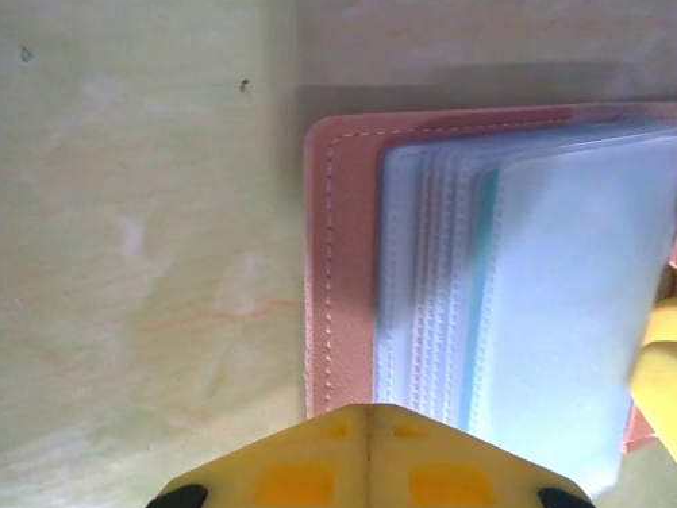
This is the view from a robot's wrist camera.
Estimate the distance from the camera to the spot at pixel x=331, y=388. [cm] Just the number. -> 10.5
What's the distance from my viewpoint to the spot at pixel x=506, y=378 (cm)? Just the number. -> 10.5
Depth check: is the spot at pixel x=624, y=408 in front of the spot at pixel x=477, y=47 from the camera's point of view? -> no
